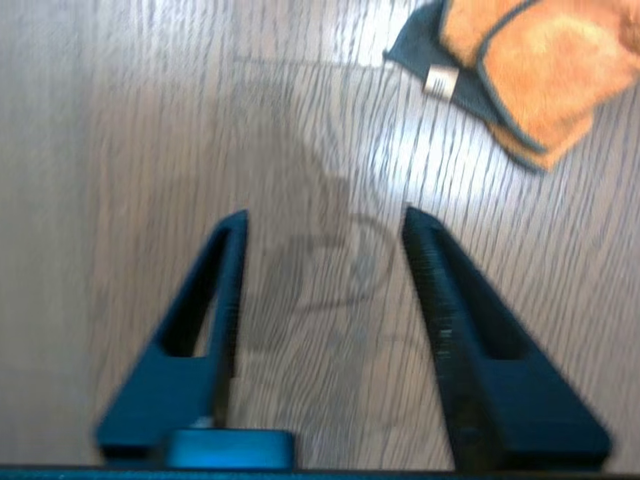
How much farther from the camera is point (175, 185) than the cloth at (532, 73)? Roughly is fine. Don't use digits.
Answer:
Six centimetres.
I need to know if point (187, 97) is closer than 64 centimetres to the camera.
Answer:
Yes.
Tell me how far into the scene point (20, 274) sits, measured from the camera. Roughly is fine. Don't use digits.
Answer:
Thirty-eight centimetres.
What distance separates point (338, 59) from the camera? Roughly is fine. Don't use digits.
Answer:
Thirty-four centimetres.
